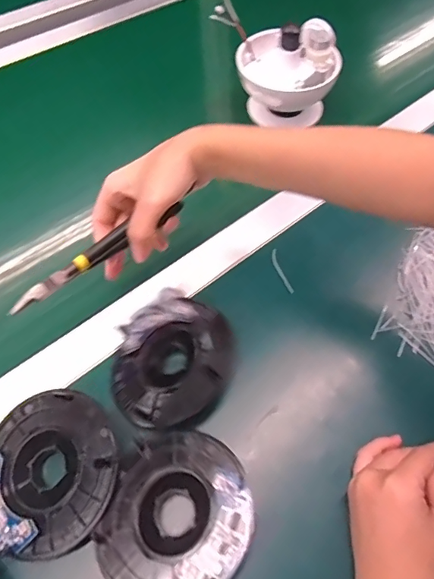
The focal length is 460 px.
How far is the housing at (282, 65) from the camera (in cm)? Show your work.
Endpoints: (290, 24), (290, 127)
Physical size ≈ 12.2 cm
Apparent size = 127 - 24 = 103 px
Distance from the camera = focal length · physical size / apparent size = 460 · 12.2 / 103 = 54.5 cm
